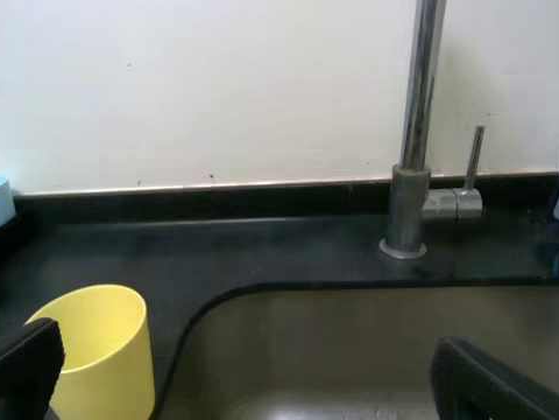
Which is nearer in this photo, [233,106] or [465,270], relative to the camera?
[465,270]

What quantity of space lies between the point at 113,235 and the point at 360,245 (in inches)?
12.55

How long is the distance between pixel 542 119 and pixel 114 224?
568 millimetres

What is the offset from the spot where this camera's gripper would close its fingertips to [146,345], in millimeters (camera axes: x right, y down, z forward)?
(-73, 47, 129)

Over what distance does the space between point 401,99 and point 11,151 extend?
1.684 ft

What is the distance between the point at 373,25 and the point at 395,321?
31.7 centimetres

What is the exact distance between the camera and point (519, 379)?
0.076 metres

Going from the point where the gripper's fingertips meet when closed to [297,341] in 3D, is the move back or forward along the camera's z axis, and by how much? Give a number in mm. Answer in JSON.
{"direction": "forward", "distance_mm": 252}

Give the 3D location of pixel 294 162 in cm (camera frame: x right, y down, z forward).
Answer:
(1.8, -6.1, 50.1)

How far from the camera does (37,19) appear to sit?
421 mm

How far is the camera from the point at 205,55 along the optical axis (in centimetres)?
44.2

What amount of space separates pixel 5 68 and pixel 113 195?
0.660 feet

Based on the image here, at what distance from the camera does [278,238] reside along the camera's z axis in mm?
467

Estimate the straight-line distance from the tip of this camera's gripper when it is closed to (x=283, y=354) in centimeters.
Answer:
26.4

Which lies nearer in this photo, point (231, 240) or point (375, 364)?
point (375, 364)

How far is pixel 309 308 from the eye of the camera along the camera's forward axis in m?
0.358

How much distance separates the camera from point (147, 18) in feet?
1.388

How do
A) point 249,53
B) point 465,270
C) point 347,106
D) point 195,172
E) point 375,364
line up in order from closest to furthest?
point 375,364
point 465,270
point 249,53
point 347,106
point 195,172

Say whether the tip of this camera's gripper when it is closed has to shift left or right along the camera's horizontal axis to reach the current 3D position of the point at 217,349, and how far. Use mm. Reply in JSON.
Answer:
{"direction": "left", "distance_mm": 46}

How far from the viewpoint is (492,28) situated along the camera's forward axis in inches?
17.70

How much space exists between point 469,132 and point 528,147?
7.9 centimetres

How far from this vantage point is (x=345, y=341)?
0.355 meters

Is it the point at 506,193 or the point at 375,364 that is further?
the point at 506,193

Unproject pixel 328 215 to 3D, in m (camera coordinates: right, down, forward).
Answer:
(0.065, 0.007, 0.515)

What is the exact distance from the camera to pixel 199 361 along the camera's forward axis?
1.032 ft

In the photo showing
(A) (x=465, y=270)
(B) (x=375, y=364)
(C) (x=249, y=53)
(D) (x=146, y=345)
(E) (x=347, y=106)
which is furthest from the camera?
(E) (x=347, y=106)

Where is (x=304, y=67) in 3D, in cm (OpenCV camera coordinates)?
(2.8, -16.6, 45.0)
